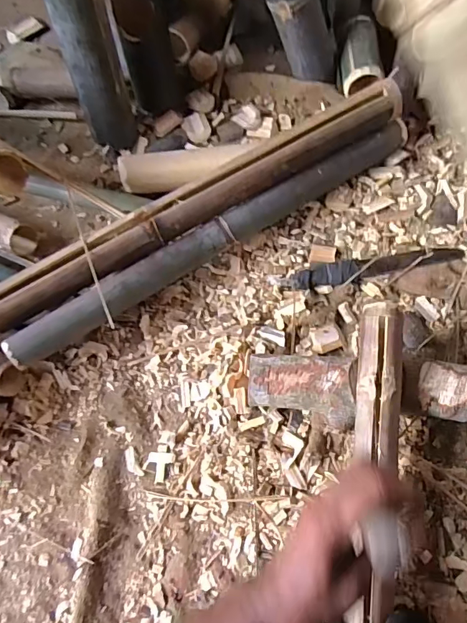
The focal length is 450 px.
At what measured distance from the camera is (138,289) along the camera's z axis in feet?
2.121

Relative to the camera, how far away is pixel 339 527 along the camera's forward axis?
0.271 m

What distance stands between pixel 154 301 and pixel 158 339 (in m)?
0.060

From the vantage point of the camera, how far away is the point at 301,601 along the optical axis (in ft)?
0.903

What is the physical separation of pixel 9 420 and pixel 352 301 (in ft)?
1.666

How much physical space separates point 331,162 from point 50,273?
1.369 feet

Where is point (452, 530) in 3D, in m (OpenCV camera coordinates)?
(0.272, 0.274, 0.487)

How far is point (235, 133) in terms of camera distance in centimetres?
82.1

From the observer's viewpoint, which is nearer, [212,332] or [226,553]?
[226,553]

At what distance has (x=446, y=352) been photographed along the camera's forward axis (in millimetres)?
594

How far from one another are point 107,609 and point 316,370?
391 mm

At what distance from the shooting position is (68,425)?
0.654 meters

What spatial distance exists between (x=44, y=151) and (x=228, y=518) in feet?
2.202

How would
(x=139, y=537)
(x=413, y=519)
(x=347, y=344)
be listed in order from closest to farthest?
(x=413, y=519), (x=139, y=537), (x=347, y=344)

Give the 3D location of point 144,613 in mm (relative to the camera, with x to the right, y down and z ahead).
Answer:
(-109, 372, 522)

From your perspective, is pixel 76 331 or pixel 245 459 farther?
pixel 76 331

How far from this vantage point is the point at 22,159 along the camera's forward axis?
0.679 m

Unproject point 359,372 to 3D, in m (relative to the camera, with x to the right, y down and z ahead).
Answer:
(0.156, 0.077, 0.527)

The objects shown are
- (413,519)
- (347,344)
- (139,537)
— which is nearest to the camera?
(413,519)

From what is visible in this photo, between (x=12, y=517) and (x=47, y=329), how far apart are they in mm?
250

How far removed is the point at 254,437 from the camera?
59.1 cm

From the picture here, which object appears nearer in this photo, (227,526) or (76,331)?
(227,526)

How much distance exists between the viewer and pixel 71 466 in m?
0.625
